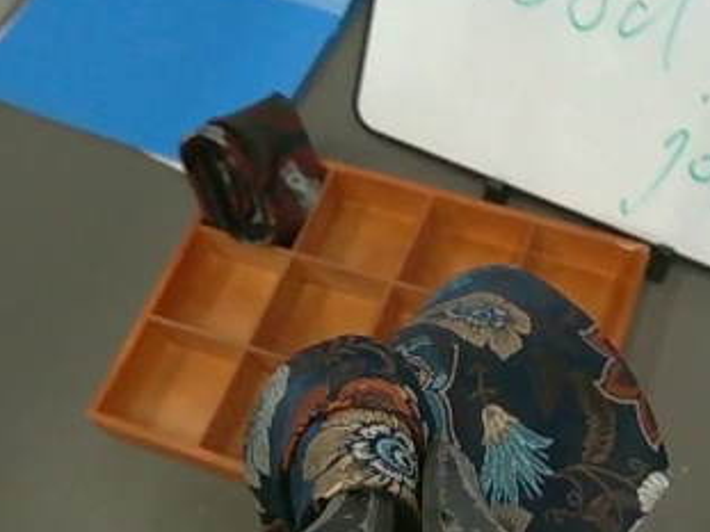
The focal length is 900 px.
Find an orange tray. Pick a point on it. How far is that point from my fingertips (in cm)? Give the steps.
Where the fingertips would meet: at (413, 464), depth ≈ 14.9 cm
Orange tray: at (236, 307), depth ≈ 72.4 cm
Forward = object depth - fingertip depth = 72.4 - 14.9 = 57.5 cm
Right of the fingertips ≈ -15.8 cm
Down from the fingertips ≈ -4.9 cm
Distance = sqrt(forward^2 + right^2 + down^2) = sqrt(57.5^2 + (-15.8)^2 + (-4.9)^2) = 59.8 cm
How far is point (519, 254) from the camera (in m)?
0.716
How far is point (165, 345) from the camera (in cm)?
70.3
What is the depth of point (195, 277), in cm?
71.8
